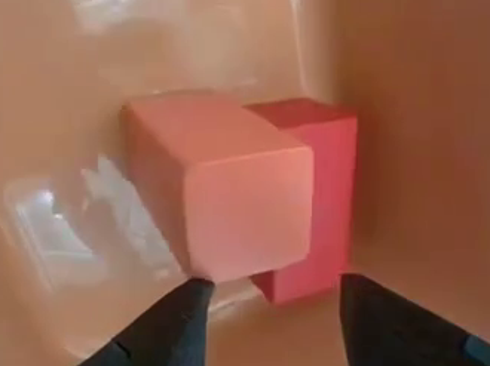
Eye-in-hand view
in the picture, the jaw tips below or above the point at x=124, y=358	Above.
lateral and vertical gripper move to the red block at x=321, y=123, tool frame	Right: 2cm, then up: 3cm.
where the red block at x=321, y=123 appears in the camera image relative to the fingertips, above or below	Above.
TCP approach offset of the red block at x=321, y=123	4cm.
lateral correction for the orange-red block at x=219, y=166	Left.
